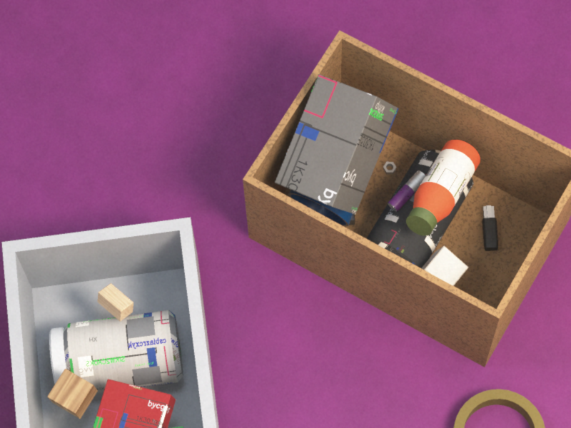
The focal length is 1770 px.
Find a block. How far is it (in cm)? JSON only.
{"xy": [115, 302], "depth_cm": 187.4}
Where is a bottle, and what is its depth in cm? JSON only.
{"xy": [442, 186], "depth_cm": 186.9}
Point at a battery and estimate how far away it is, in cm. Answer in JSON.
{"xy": [406, 191], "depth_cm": 191.7}
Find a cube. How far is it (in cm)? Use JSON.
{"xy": [72, 393], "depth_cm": 182.2}
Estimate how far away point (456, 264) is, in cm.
189.8
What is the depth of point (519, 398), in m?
1.891
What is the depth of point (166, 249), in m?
1.913
